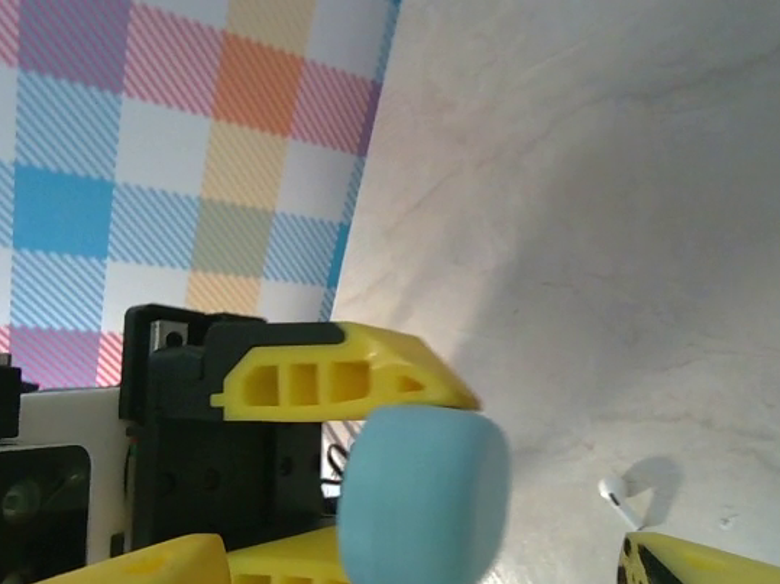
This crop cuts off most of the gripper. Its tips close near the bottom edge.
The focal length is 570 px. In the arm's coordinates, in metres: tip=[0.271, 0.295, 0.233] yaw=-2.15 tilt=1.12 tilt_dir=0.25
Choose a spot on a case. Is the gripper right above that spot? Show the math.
Case: at (423, 499)
Where the gripper would land: right of the image
Gap right in the image ≈ -0.021 m
Gap up in the image ≈ 0.009 m
Image right, in the arm's axes = (cos(yaw), sin(yaw)) = (cos(-2.15), sin(-2.15)) = (-0.547, -0.837)
Image up, in the arm's axes = (-sin(yaw), cos(yaw)) = (0.837, -0.547)
Move = gap right × image right + gap up × image up = -0.021 × (-0.547, -0.837) + 0.009 × (0.837, -0.547) = (0.019, 0.013) m
Goal = tip + move = (0.271, 0.295) + (0.019, 0.013) = (0.290, 0.308) m
Distance to move = √(0.019² + 0.013²) = 0.023 m
Lined up (within 0.02 m)? 0.023 ≥ 0.02, so no
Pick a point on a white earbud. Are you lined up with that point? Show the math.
White earbud: at (621, 496)
Where the gripper would land: right of the image
Gap right in the image ≈ -0.132 m
Gap up in the image ≈ -0.004 m
Image right, in the arm's axes = (cos(yaw), sin(yaw)) = (cos(-2.15), sin(-2.15)) = (-0.547, -0.837)
Image up, in the arm's axes = (-sin(yaw), cos(yaw)) = (0.837, -0.547)
Move = gap right × image right + gap up × image up = -0.132 × (-0.547, -0.837) + (-0.004) × (0.837, -0.547) = (0.069, 0.113) m
Goal = tip + move = (0.271, 0.295) + (0.069, 0.113) = (0.340, 0.408) m
Distance to move = √(0.069² + 0.113²) = 0.132 m
Lined up (within 0.02 m)? 0.132 ≥ 0.02, so no
